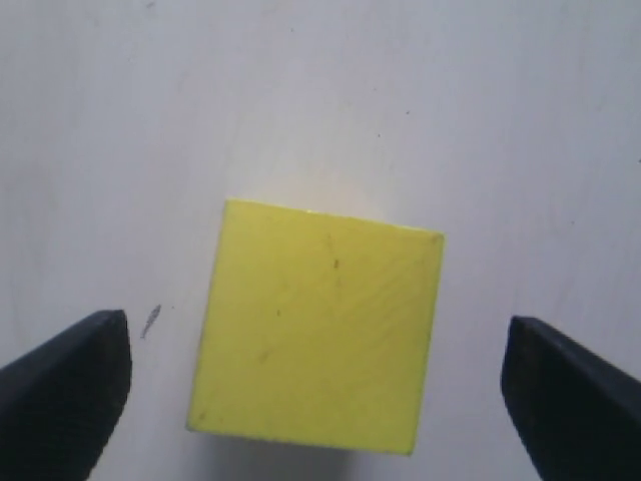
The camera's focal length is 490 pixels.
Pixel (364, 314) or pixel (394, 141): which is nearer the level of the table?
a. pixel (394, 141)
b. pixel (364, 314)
a.

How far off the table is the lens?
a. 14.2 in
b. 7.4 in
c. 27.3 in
b.

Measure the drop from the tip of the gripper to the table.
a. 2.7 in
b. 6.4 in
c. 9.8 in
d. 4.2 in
a.

